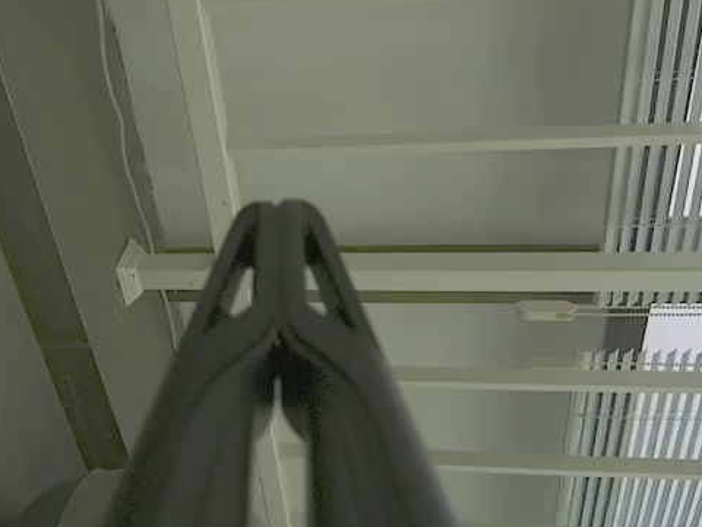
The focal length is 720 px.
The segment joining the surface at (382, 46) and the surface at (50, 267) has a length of 0.546 m.
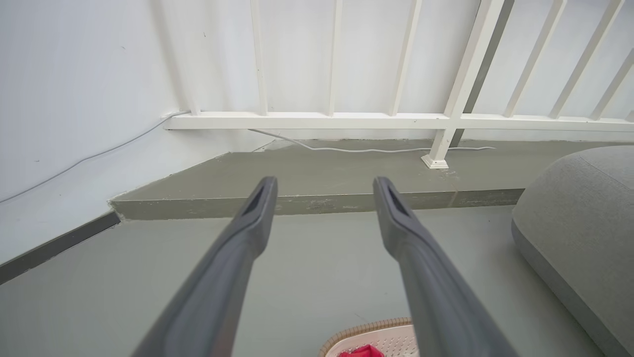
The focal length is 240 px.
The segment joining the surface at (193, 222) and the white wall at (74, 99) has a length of 0.396 m.
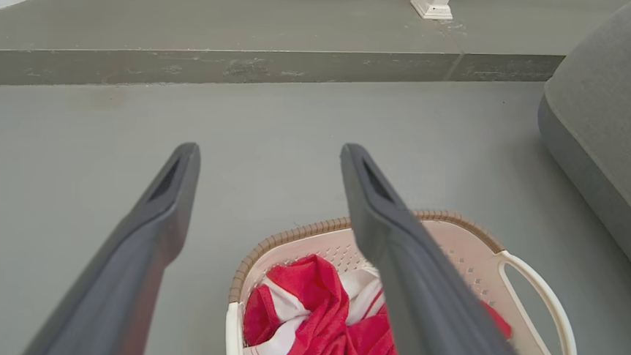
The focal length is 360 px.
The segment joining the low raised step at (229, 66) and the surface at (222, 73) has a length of 0.020 m.
